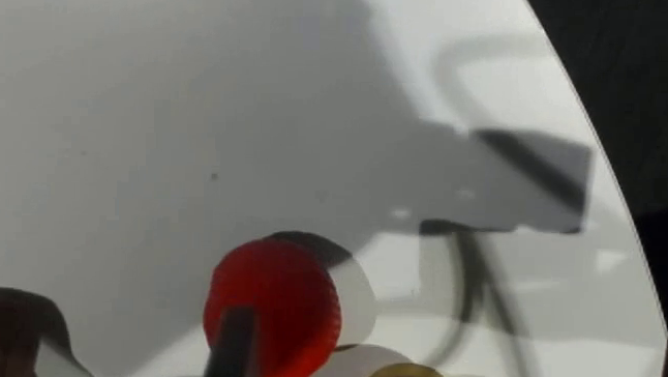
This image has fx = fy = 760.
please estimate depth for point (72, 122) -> 25.2 cm.
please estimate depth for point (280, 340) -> 22.0 cm.
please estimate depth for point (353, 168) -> 24.7 cm.
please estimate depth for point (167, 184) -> 25.6 cm.
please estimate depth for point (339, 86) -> 23.9 cm.
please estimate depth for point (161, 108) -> 24.7 cm.
